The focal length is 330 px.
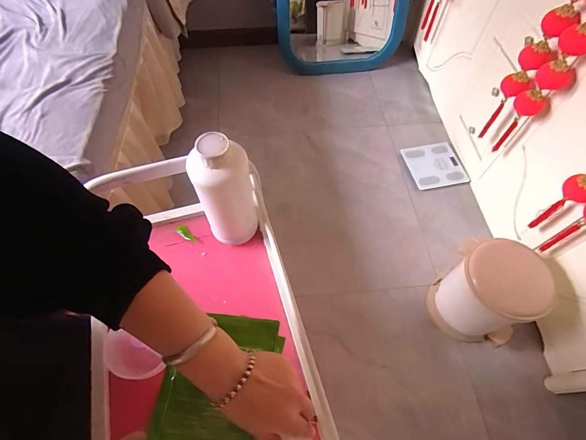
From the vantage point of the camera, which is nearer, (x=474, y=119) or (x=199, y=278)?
(x=199, y=278)

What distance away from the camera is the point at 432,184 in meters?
1.542

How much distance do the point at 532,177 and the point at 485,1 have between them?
0.740 m

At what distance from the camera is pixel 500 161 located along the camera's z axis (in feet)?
4.207

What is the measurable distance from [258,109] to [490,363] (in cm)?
154.6

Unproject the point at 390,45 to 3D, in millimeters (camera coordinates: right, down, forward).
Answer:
(542, -974, 1899)

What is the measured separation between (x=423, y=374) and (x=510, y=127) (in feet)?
3.134

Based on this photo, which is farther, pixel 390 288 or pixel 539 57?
pixel 390 288

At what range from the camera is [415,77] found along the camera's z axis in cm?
184.5

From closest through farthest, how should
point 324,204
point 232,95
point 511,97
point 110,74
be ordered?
point 110,74 < point 511,97 < point 324,204 < point 232,95

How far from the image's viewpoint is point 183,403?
0.355 metres

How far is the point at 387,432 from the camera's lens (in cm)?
105.6

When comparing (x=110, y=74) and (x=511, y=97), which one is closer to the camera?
(x=110, y=74)

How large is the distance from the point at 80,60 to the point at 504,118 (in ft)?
4.699

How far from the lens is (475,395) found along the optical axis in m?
1.224

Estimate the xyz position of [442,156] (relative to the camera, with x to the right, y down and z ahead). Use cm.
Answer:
(71.5, -30.3, 160.6)

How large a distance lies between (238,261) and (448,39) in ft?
4.957

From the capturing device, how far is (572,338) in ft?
3.470

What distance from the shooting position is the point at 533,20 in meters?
1.198

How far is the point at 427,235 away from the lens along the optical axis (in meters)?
1.416

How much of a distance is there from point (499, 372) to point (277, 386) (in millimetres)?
1267

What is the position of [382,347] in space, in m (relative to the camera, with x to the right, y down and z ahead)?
(0.334, 0.480, 1.220)

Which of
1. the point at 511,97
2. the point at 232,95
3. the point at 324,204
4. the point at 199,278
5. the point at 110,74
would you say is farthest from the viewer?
the point at 232,95
